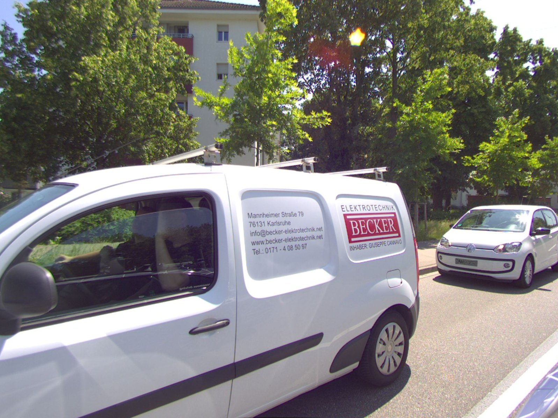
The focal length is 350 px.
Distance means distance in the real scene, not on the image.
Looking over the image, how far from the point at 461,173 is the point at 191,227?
87.1ft

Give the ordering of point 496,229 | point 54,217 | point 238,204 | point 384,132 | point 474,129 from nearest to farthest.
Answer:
point 54,217, point 238,204, point 496,229, point 384,132, point 474,129

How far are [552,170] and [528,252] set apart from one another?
21.9m

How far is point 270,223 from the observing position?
88.1 inches

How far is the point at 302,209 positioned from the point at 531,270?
5785 mm

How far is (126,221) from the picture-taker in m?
1.75

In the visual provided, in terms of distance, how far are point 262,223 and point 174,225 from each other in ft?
1.77

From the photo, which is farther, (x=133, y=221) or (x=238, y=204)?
(x=238, y=204)

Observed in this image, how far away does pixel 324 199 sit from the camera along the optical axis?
8.69ft

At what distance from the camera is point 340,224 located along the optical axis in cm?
265

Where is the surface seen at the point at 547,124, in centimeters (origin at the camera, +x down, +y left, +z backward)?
(-731, -2398, -3074)

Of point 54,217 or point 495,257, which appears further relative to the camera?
point 495,257

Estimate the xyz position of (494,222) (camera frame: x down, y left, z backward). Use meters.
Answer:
(0.29, -5.06, -8.13)

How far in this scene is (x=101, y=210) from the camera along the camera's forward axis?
1.62m

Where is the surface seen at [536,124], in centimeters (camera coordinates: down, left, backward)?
(-766, -2427, -3243)

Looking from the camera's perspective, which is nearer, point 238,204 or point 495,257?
point 238,204

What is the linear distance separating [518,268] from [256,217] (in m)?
5.91

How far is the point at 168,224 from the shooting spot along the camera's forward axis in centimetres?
180

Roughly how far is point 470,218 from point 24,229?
9049 millimetres

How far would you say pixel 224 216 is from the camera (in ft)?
6.64

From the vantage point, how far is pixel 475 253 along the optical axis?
6579 mm

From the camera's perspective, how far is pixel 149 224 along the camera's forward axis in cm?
176

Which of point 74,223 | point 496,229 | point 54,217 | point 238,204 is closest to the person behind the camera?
point 54,217
